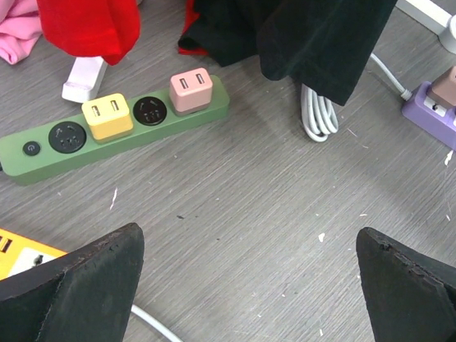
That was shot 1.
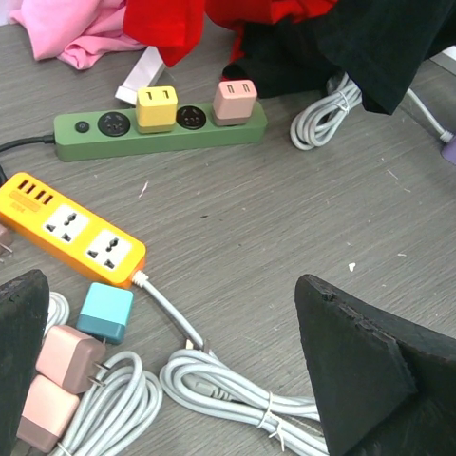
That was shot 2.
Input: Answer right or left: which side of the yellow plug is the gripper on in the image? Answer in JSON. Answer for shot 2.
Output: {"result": "right"}
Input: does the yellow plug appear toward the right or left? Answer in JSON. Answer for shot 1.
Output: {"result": "left"}
